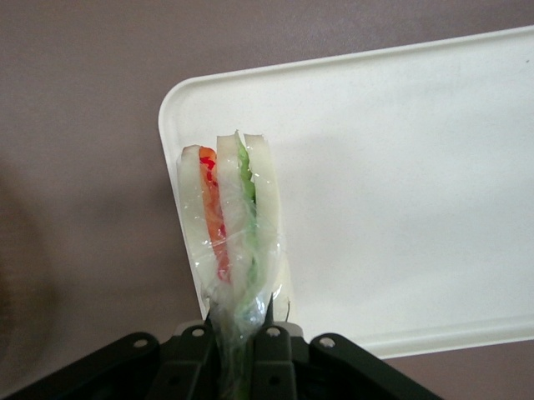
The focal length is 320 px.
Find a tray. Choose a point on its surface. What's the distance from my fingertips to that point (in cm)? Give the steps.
Where the fingertips would meet: at (245, 307), depth ≈ 16.3 cm
Tray: at (400, 184), depth ≈ 26.6 cm
Forward = object depth − fingertip depth = 26.6 − 16.3 = 10.3 cm
Right of the fingertips ≈ 12.0 cm
Down from the fingertips ≈ -6.9 cm
Distance = √(forward² + right² + down²) = √(10.3² + 12.0² + (-6.9)²) = 17.3 cm
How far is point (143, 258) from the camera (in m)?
0.282
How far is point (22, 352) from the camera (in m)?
0.305
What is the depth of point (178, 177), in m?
0.168
